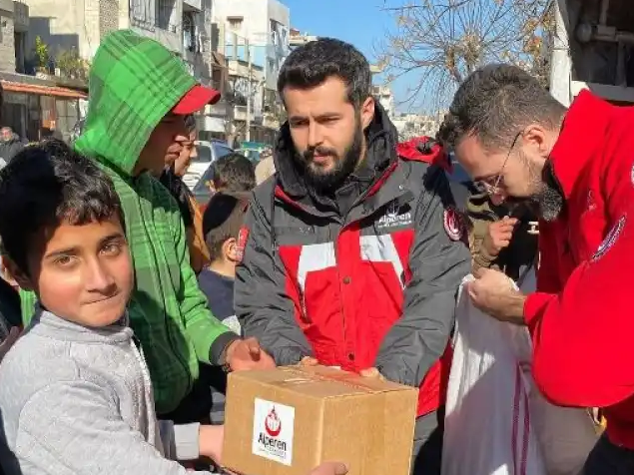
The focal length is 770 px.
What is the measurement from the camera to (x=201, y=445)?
2409 mm

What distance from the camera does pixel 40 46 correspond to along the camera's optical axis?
3085 cm

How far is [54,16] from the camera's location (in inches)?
1346

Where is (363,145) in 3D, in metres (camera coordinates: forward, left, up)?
(3.00, -0.18, 0.36)

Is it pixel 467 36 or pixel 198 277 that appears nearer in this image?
pixel 198 277

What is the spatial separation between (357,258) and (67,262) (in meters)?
1.17

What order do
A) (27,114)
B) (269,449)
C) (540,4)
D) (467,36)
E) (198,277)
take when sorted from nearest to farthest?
(269,449)
(198,277)
(540,4)
(467,36)
(27,114)

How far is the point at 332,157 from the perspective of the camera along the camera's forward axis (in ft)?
9.52

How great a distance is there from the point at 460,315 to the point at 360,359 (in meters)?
0.50

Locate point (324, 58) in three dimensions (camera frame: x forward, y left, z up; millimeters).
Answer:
(2962, -30, 686)

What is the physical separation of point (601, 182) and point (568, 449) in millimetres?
1340

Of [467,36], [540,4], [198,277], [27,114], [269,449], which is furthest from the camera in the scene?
[27,114]

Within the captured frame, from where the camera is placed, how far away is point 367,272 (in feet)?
9.39

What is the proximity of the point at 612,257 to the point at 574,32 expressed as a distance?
2667 millimetres

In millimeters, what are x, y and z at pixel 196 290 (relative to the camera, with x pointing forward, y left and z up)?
(3049, 479, -212)

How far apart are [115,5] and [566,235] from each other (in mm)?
36172

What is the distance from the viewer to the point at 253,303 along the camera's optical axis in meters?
2.95

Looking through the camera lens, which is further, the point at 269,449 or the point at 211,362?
the point at 211,362

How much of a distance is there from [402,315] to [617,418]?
785 millimetres

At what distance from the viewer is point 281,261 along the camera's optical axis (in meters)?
2.96

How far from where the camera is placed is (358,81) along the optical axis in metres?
3.00

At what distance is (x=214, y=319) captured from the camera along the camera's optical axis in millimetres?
3032

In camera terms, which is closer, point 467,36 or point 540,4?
point 540,4
